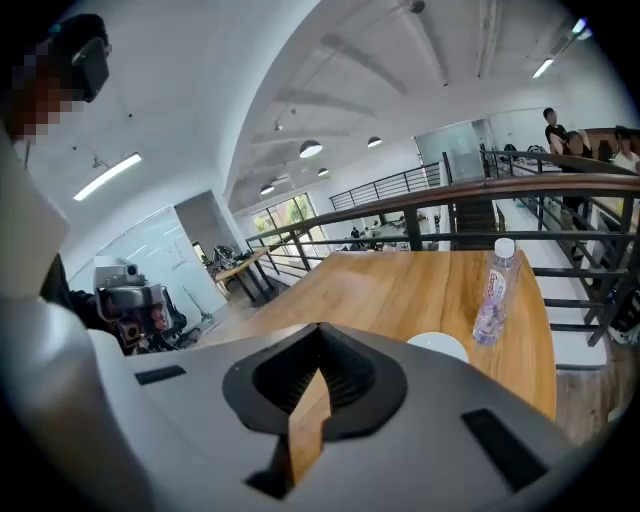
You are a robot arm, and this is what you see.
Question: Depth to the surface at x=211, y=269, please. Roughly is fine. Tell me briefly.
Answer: The camera depth at the surface at x=211, y=269 is 3.2 metres.

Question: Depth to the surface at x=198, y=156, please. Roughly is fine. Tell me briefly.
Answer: The camera depth at the surface at x=198, y=156 is 1.8 metres.

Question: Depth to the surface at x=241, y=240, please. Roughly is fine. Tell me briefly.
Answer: The camera depth at the surface at x=241, y=240 is 2.4 metres.

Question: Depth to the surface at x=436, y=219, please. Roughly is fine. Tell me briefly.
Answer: The camera depth at the surface at x=436, y=219 is 4.1 metres.

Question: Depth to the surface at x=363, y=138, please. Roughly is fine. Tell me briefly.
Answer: The camera depth at the surface at x=363, y=138 is 4.0 metres.

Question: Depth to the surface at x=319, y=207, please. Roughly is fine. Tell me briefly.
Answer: The camera depth at the surface at x=319, y=207 is 6.5 metres.

